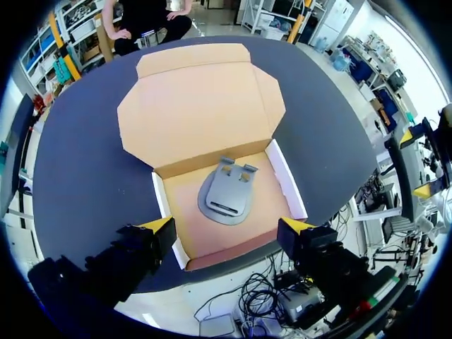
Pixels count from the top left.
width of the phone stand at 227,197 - 8.2 centimetres.
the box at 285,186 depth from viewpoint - 23.0 centimetres.
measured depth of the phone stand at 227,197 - 21.1 centimetres.
